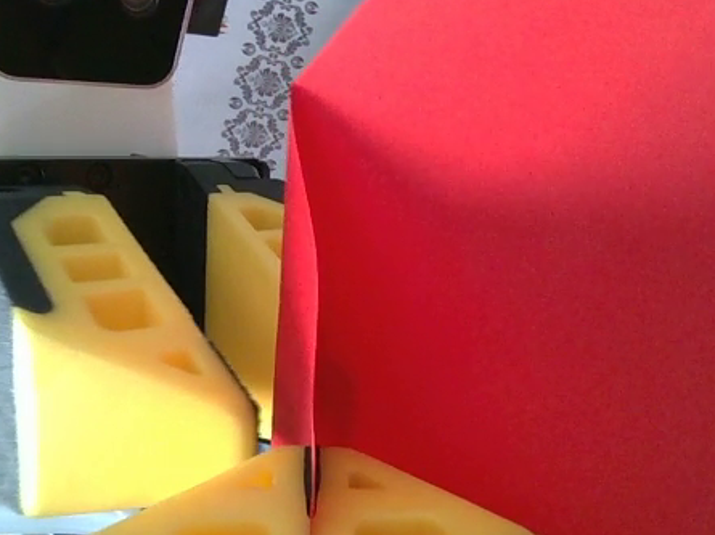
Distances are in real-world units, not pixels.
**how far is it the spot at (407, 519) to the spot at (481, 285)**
2.1 inches

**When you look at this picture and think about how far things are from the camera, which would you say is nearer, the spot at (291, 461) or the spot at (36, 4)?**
The spot at (291, 461)

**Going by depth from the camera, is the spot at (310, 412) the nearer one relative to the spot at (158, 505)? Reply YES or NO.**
NO

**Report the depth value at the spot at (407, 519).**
2.8 inches

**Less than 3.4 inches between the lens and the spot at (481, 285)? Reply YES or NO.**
NO

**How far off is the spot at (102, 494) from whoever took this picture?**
3.8 inches

